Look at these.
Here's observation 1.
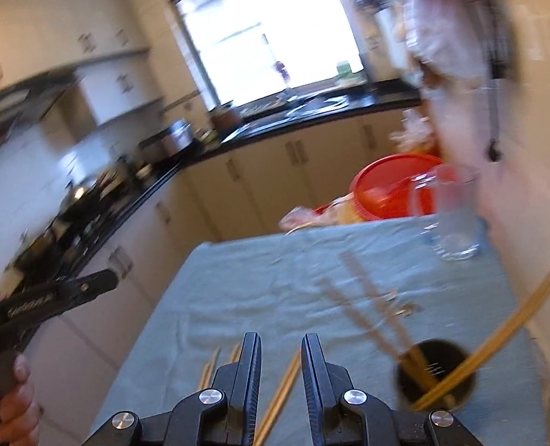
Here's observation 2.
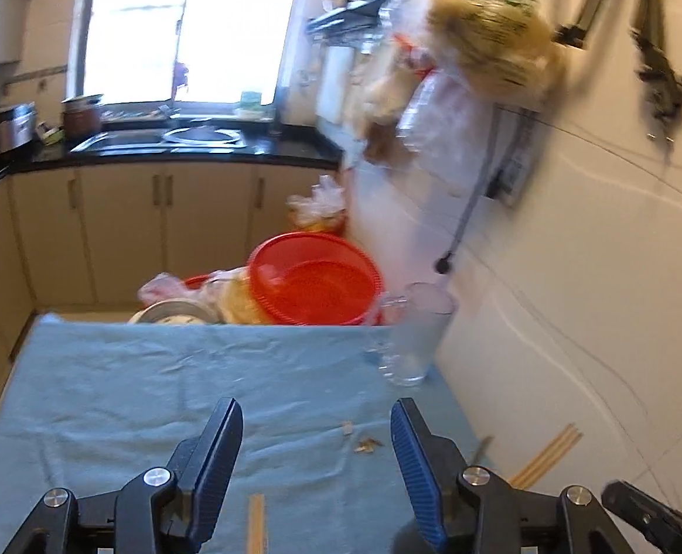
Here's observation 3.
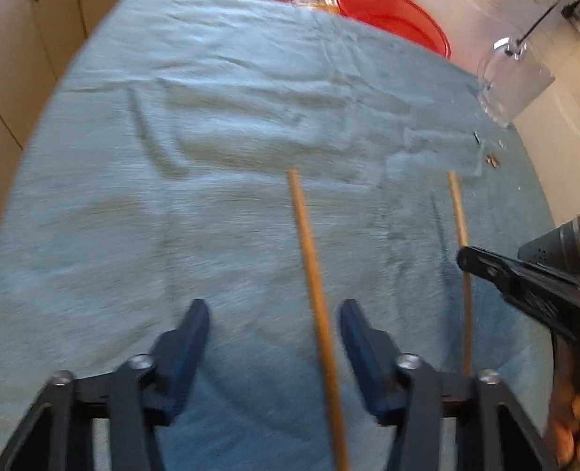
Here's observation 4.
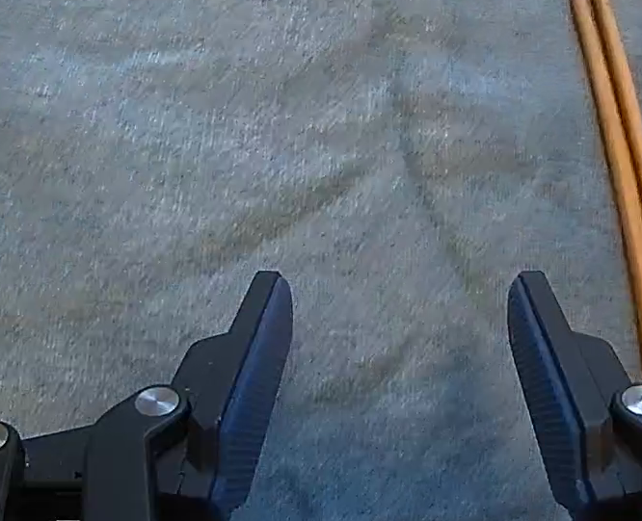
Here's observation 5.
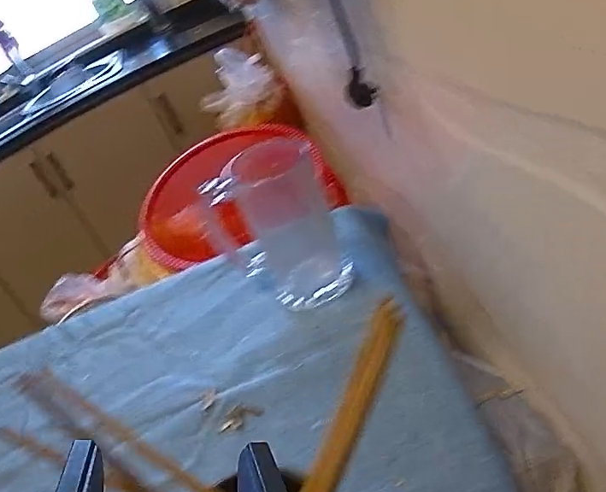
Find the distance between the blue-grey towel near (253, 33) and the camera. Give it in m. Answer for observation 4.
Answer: That's 0.175 m.
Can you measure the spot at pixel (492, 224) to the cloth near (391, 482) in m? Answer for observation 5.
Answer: Just about 0.277 m.
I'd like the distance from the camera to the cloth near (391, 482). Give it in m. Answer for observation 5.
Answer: It's about 0.352 m away.
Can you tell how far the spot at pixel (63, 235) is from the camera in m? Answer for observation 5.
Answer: 1.521 m.
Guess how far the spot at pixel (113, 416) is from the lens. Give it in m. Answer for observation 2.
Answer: The spot at pixel (113, 416) sits about 0.370 m away.
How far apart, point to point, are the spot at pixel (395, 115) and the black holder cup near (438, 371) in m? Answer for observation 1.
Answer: Looks like 1.317 m.
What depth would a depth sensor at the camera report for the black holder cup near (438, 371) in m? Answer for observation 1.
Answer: Close to 0.230 m.
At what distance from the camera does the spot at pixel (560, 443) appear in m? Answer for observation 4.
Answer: 0.080 m from the camera.
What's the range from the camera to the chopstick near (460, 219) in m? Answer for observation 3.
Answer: About 0.254 m.
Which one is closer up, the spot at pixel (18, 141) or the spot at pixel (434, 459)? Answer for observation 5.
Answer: The nearer one is the spot at pixel (434, 459).
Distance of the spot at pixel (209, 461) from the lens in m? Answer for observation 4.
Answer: Roughly 0.080 m.
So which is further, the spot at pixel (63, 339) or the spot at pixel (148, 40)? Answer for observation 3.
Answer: Looks like the spot at pixel (148, 40).
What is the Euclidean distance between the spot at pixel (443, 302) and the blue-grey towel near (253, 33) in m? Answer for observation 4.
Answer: Around 0.101 m, point to point.
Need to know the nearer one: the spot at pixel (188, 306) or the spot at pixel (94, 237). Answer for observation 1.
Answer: The closer one is the spot at pixel (188, 306).
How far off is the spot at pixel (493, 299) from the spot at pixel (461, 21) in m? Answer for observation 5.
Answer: roughly 0.315 m
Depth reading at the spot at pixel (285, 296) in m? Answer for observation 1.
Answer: Roughly 0.496 m.
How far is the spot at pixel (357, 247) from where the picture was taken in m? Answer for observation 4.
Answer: Close to 0.168 m.
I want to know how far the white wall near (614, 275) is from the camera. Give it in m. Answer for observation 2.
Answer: 0.396 m, roughly.
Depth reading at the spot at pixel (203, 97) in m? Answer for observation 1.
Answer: I'd say 1.978 m.
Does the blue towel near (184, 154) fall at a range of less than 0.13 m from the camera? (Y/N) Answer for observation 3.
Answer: N
